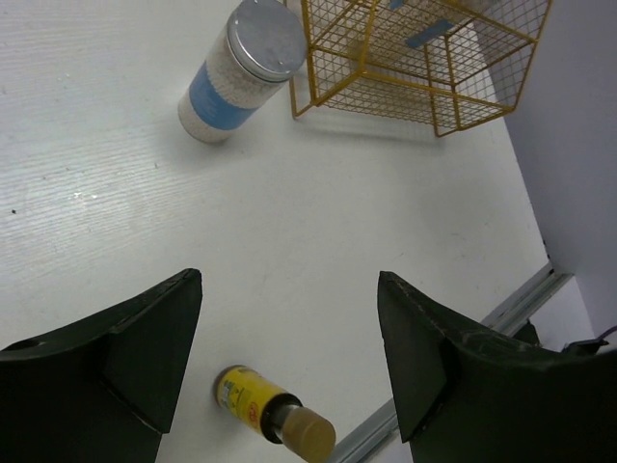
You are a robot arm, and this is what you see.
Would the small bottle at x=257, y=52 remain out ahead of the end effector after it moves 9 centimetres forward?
Yes
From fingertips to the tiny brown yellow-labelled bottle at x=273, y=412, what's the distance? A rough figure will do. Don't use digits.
Seventeen centimetres
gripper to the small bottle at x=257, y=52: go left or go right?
Left
